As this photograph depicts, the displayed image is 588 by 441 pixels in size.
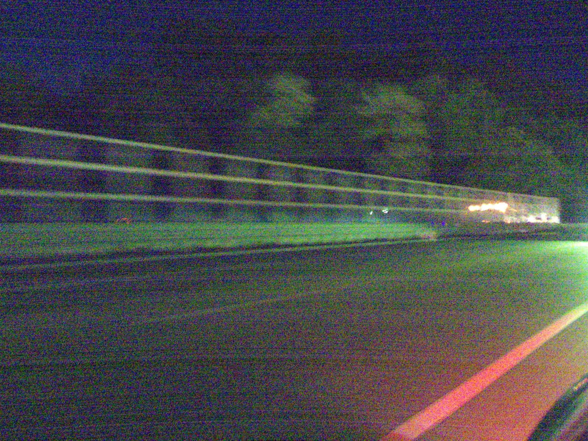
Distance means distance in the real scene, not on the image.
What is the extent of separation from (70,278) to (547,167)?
57562 millimetres

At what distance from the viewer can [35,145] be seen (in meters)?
25.5

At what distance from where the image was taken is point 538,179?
47.7m

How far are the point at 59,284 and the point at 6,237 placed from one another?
3909mm

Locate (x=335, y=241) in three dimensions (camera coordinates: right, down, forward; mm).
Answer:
(2251, 1142, 20207)

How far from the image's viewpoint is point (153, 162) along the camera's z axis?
24.2 meters

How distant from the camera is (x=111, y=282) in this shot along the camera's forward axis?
7.96 metres

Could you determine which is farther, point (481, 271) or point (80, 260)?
point (80, 260)

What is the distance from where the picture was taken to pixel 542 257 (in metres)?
14.5

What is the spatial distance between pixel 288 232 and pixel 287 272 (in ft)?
24.5

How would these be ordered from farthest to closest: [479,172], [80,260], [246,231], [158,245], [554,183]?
[554,183]
[479,172]
[246,231]
[158,245]
[80,260]

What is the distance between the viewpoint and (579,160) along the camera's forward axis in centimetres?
7229

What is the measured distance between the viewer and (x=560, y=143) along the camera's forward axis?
74230 millimetres

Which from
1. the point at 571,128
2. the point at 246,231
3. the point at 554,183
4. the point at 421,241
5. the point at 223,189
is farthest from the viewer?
the point at 571,128

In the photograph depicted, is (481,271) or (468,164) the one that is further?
(468,164)

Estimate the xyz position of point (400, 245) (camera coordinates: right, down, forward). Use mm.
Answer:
(5670, 1283, 19860)

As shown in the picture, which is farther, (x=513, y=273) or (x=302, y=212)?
(x=302, y=212)

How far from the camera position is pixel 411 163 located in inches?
1425

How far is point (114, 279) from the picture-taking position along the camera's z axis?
835 cm

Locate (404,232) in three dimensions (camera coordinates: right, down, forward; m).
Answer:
(7.07, 0.74, 23.76)

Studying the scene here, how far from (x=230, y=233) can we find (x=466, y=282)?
9.22 metres

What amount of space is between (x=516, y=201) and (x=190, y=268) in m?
38.7

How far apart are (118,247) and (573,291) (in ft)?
42.7
